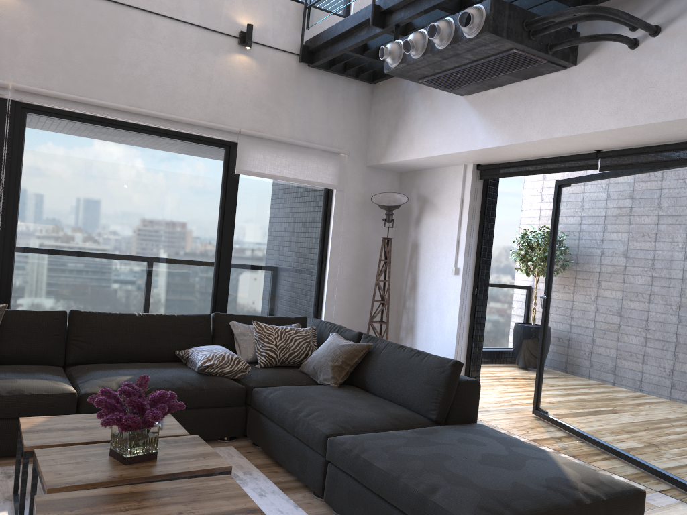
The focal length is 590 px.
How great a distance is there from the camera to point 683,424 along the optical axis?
367 centimetres

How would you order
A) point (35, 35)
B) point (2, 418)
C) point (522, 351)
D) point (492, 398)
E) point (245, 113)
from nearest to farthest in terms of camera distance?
point (2, 418) < point (35, 35) < point (245, 113) < point (492, 398) < point (522, 351)

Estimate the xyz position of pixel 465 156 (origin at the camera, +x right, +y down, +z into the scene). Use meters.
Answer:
(0.94, -0.84, 4.54)

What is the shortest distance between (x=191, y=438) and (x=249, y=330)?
1742 mm

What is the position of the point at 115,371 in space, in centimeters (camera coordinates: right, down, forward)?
(-139, 64, 363)

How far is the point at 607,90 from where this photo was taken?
336cm

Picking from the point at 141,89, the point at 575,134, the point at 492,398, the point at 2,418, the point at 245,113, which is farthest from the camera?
the point at 492,398

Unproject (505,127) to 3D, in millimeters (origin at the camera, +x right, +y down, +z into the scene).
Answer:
(1092, -941, 4011)

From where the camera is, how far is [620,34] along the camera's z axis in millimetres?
3168

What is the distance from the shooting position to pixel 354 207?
544 cm

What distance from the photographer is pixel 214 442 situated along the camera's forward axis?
3.62m

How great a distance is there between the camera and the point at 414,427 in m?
3.16

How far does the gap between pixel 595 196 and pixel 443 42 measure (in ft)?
6.52

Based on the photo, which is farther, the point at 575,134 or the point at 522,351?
the point at 522,351

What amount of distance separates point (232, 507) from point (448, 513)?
0.76 meters

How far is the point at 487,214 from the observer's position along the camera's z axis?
4948 mm

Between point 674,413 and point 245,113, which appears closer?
point 674,413

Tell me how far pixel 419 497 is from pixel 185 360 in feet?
7.29

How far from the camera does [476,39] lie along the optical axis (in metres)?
3.30

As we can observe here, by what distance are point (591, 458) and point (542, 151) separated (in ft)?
7.08

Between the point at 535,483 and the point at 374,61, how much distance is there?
3.55 m

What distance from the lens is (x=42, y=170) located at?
419cm

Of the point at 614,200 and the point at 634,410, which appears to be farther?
the point at 614,200
